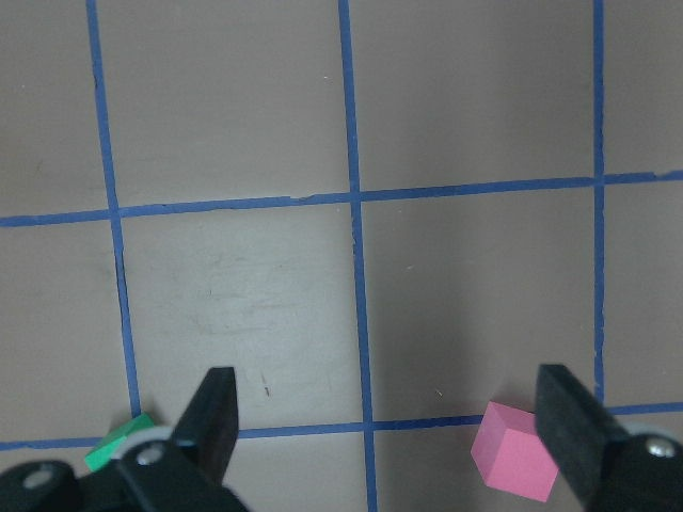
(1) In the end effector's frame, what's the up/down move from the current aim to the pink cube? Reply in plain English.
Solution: Go 21.0 cm down.
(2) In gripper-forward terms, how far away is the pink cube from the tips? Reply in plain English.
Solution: Close to 26.1 cm.
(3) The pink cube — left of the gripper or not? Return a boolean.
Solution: false
